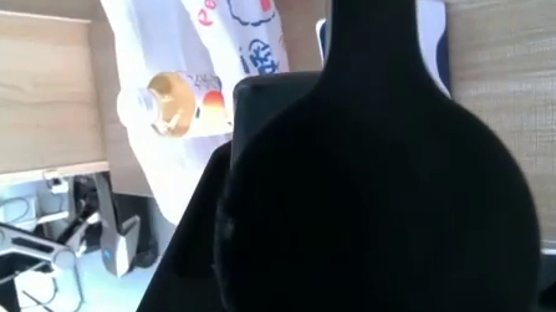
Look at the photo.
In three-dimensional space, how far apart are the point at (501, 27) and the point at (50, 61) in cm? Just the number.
70.2
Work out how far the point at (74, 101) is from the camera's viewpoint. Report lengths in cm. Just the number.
75.6
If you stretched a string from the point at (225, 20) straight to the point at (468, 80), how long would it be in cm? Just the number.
22.4
